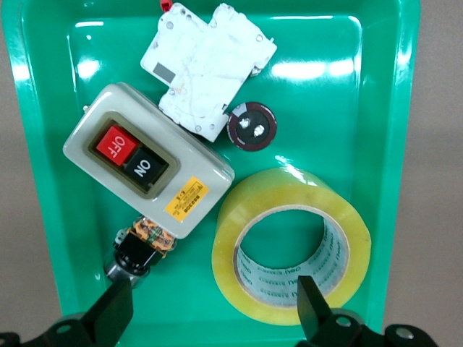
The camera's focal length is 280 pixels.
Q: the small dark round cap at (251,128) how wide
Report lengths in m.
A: 0.030 m
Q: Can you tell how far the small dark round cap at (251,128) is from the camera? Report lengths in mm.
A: 171 mm
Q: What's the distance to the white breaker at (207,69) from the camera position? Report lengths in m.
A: 0.176 m
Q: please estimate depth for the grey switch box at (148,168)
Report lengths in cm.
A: 17.2 cm
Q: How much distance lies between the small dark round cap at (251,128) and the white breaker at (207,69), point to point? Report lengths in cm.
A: 4.7 cm
